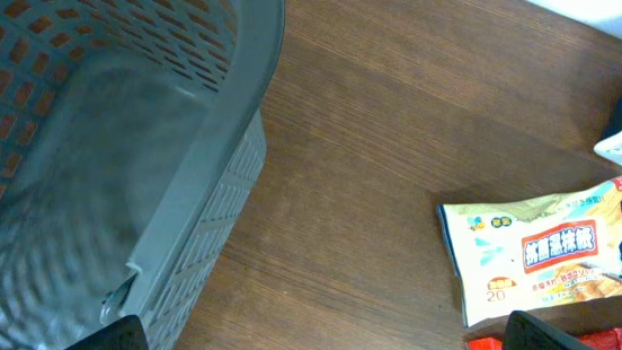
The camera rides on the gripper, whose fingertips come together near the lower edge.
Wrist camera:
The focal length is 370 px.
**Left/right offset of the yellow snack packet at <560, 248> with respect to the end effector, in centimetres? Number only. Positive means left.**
-24.7

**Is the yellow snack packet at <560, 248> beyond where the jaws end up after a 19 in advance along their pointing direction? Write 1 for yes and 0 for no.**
0

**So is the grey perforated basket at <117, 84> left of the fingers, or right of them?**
left

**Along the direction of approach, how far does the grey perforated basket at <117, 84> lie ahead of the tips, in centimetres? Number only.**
34.9

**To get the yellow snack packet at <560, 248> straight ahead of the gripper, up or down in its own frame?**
down

